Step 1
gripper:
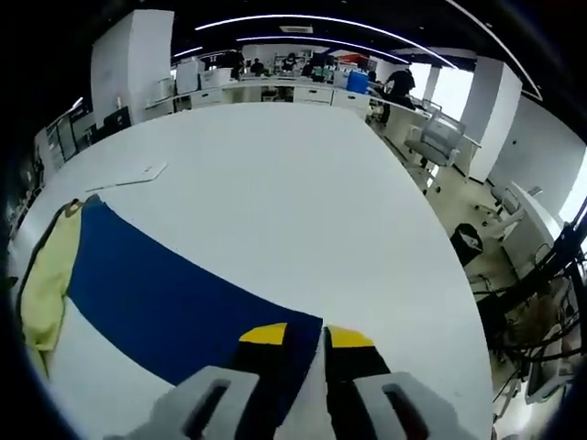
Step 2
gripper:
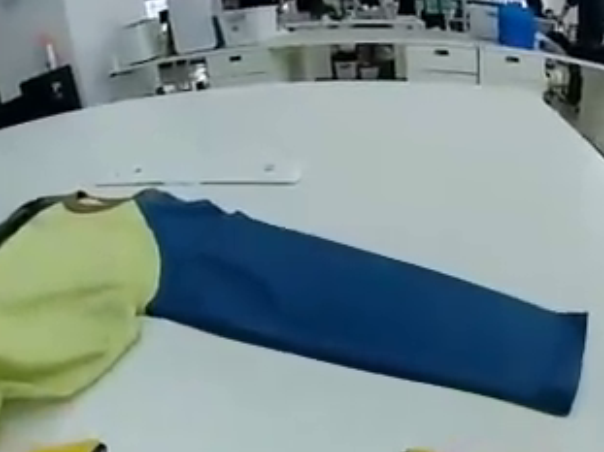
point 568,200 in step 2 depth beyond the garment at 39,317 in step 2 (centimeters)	11.4
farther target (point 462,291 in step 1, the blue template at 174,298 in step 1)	point 462,291 in step 1
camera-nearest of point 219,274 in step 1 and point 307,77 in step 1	point 219,274 in step 1
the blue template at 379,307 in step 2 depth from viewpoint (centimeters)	27.3
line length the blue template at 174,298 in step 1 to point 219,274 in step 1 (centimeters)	4.7
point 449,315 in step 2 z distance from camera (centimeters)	25.9
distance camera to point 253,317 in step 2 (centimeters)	27.0
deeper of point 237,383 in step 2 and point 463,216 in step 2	point 463,216 in step 2
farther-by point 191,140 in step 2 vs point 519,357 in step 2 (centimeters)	43.0
